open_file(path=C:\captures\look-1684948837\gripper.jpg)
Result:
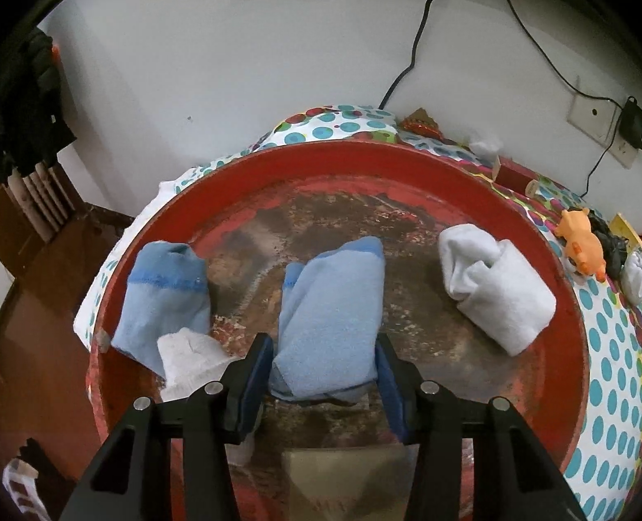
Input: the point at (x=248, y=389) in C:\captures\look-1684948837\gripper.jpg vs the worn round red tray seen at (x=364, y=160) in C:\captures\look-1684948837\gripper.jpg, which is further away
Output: worn round red tray seen at (x=364, y=160) in C:\captures\look-1684948837\gripper.jpg
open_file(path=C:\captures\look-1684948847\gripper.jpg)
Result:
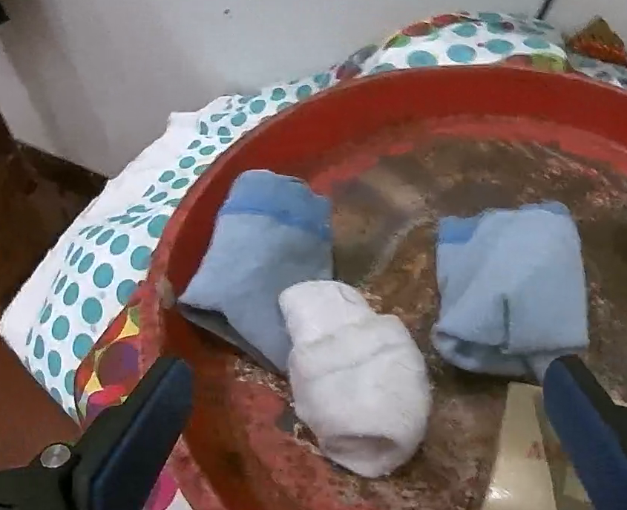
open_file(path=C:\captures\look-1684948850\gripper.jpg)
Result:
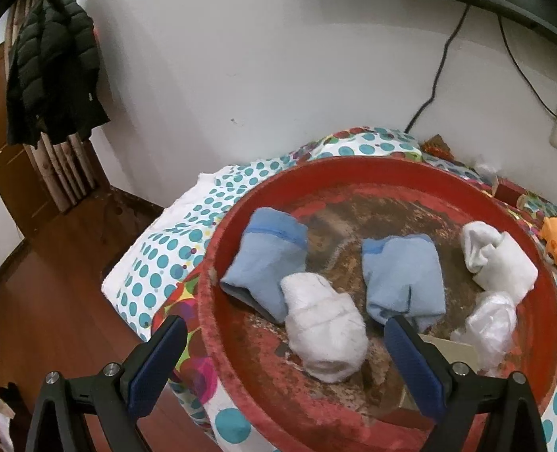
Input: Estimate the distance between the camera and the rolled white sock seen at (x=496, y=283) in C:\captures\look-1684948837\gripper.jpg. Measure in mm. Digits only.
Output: 109
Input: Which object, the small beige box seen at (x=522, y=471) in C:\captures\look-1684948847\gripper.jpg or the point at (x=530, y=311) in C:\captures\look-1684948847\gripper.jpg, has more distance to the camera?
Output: point at (x=530, y=311) in C:\captures\look-1684948847\gripper.jpg
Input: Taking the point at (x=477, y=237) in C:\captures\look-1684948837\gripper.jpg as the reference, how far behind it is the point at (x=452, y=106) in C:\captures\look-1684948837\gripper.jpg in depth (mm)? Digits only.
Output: 160
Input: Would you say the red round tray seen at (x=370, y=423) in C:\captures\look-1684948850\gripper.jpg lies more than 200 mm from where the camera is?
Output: no
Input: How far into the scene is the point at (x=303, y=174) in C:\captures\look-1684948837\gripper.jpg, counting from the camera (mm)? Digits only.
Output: 238
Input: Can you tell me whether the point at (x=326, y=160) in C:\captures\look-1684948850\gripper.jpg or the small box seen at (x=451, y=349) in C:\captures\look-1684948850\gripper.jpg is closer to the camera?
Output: small box seen at (x=451, y=349) in C:\captures\look-1684948850\gripper.jpg
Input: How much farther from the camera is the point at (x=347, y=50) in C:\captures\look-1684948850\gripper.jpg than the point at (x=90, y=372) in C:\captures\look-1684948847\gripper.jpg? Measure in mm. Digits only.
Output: 162
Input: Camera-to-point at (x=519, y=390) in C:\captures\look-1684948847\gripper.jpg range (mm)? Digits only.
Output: 118
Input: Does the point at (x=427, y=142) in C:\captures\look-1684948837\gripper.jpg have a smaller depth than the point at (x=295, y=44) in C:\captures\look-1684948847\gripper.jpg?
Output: yes
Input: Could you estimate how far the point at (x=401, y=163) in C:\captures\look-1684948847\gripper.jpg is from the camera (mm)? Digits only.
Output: 272
